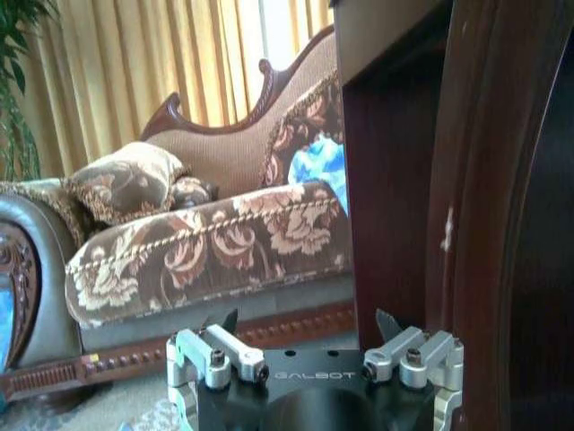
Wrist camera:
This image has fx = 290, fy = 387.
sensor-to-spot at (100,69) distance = 7 ft
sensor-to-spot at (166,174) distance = 5 ft
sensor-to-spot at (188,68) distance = 7 ft
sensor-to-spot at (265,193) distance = 3 ft
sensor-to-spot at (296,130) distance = 5 ft
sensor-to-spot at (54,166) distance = 7 ft
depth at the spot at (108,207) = 3 ft
